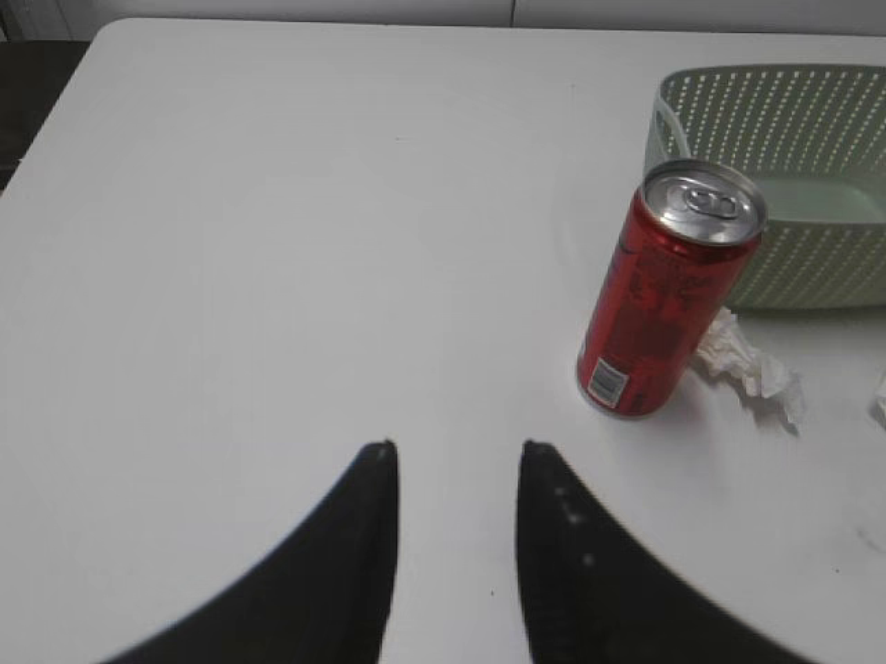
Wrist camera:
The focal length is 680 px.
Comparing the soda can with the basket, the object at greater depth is the basket.
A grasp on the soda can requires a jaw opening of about 0.052m.
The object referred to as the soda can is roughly 0.139m long.
